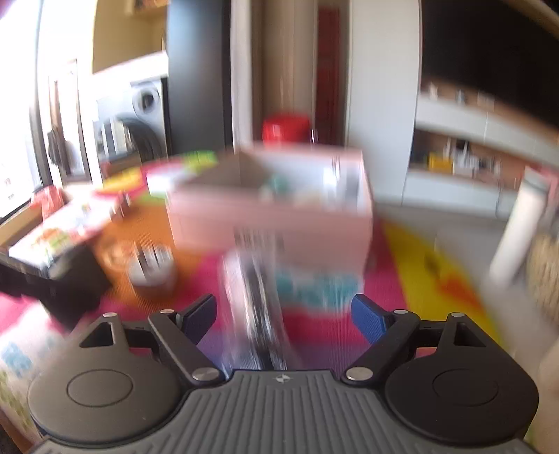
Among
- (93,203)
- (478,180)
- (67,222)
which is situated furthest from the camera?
(478,180)

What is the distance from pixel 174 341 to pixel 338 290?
0.563 ft

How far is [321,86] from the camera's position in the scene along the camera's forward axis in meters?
1.591

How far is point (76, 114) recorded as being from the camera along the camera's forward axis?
1.215 m

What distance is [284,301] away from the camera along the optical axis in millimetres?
209

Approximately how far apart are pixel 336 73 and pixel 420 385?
6.245 feet

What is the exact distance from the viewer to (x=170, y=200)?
0.791 ft

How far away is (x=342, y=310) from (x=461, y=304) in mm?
129

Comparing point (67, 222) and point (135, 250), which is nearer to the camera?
point (135, 250)

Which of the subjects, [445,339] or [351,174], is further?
[351,174]

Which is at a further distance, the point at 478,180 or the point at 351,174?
the point at 478,180

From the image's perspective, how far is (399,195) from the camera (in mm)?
1658

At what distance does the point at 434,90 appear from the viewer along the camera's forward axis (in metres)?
1.289

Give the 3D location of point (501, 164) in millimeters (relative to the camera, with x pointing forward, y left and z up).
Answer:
(1586, -1871, 619)

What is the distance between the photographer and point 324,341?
0.174 meters

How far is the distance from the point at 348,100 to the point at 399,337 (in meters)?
1.638

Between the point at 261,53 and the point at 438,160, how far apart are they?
1379 mm

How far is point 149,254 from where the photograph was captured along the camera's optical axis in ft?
0.705

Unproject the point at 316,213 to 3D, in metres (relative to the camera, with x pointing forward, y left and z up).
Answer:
(0.212, -0.026, 0.018)

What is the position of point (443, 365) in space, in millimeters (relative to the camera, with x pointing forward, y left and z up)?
(53, -42, -34)

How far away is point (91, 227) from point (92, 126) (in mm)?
1479

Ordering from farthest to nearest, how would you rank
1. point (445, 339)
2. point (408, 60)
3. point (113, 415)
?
point (408, 60), point (445, 339), point (113, 415)

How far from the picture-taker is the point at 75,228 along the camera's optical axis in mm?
295
